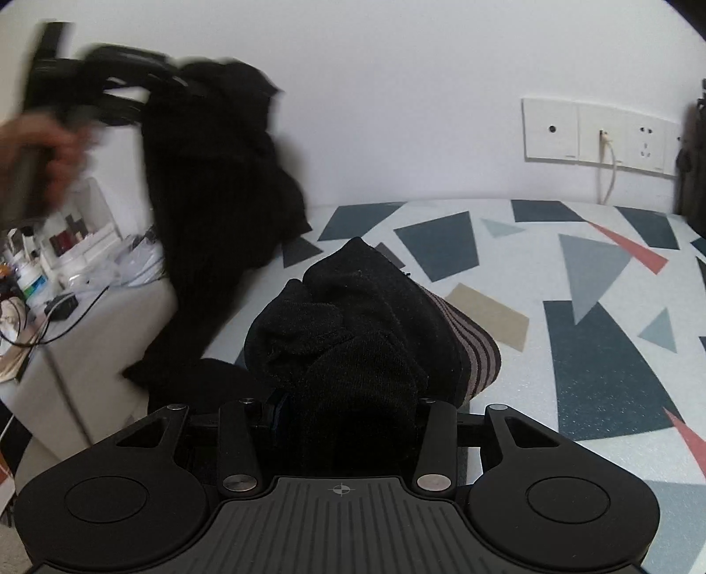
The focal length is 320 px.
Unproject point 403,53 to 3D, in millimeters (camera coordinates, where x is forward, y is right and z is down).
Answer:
(346, 90, -345)

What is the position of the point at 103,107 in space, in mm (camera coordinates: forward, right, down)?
(206, -218, -185)

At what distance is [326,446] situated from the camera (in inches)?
3.60

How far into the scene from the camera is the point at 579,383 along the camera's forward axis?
0.189 metres

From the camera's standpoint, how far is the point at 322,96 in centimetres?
42.0

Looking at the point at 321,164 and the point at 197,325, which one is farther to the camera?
the point at 321,164

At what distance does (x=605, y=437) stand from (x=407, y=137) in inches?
17.25

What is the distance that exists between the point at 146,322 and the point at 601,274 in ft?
1.826

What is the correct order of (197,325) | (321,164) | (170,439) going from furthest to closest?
(321,164) > (197,325) > (170,439)

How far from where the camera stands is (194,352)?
0.311 metres

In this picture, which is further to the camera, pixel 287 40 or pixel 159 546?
pixel 287 40

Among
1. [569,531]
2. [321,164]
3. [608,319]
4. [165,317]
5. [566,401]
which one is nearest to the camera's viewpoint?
[569,531]

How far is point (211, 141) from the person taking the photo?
28.1 centimetres

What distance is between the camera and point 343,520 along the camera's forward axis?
48 millimetres

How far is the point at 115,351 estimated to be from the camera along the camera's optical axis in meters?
0.358

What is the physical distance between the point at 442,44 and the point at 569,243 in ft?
1.004

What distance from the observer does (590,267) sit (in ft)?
0.907

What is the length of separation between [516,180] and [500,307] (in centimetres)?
26.4

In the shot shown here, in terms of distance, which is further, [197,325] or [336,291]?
[197,325]

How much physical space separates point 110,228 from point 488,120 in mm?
867

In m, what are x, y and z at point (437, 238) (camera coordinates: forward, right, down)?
(0.380, 0.119, -0.083)

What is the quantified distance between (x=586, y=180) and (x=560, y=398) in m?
0.376

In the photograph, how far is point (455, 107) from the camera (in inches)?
14.79
